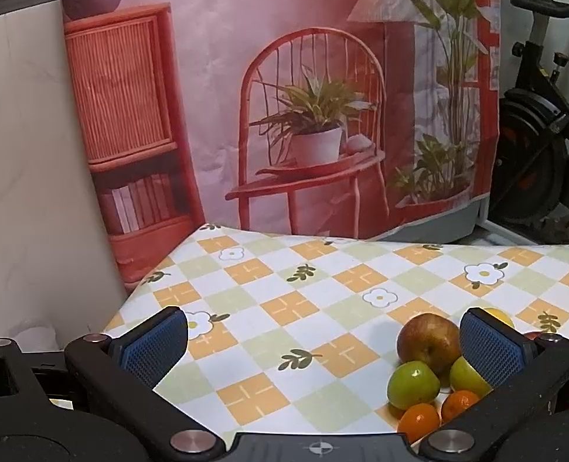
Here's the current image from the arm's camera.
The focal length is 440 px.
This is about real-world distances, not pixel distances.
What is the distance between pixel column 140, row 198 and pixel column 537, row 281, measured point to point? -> Roughly 29.6 in
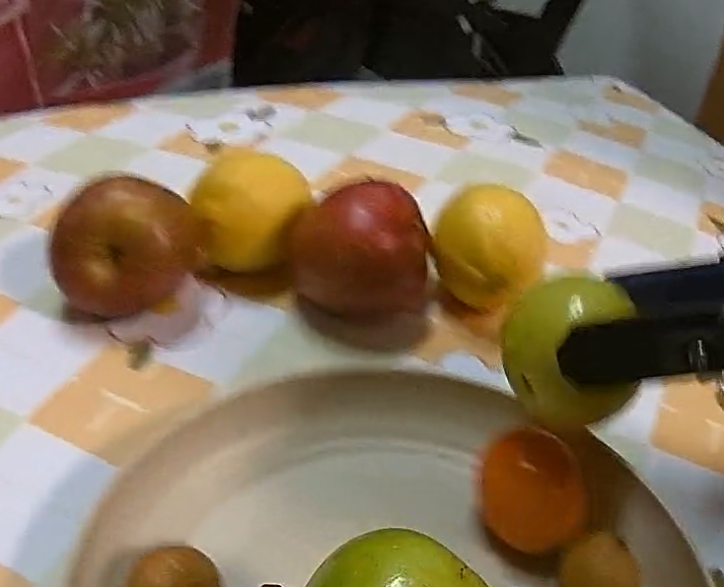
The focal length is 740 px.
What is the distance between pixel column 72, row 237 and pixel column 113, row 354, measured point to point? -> Roughly 2.1 in
